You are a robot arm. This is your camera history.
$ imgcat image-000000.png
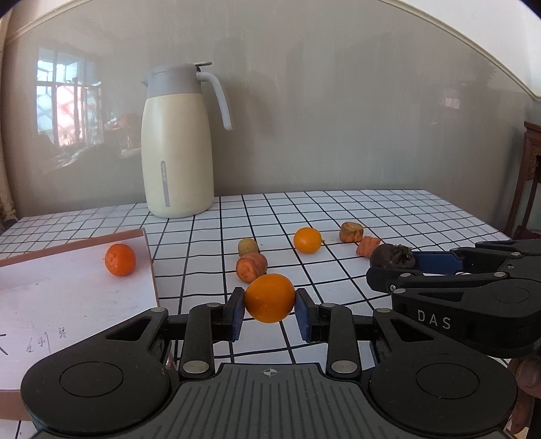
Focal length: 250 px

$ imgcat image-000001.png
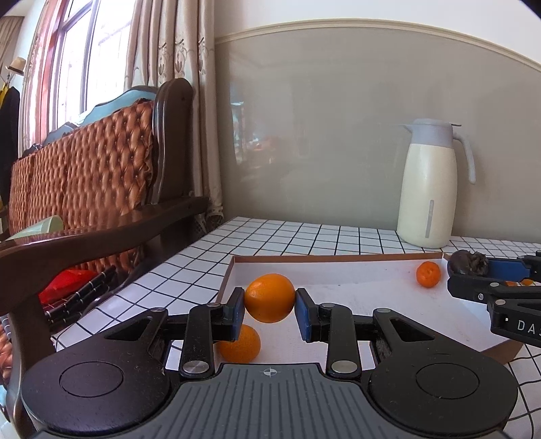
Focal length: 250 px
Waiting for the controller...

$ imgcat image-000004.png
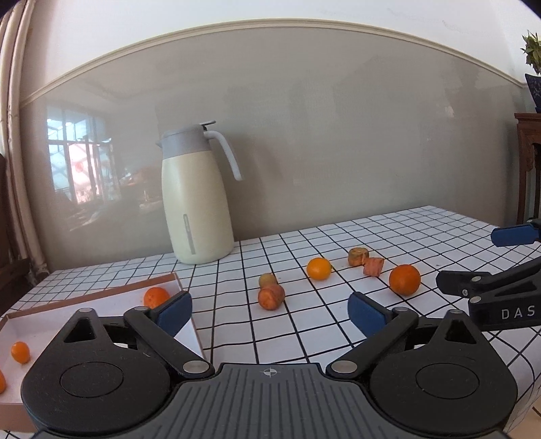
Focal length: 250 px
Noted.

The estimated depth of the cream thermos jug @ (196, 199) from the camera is forty-five centimetres.
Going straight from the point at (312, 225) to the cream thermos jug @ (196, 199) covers thirty-one centimetres.
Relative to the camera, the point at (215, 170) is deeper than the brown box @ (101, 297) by eighteen centimetres.
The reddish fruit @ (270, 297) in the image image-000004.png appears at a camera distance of thirty centimetres.
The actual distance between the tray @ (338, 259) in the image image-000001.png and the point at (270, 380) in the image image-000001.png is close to thirty centimetres.
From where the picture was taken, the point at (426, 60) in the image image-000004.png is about fifty-six centimetres away.
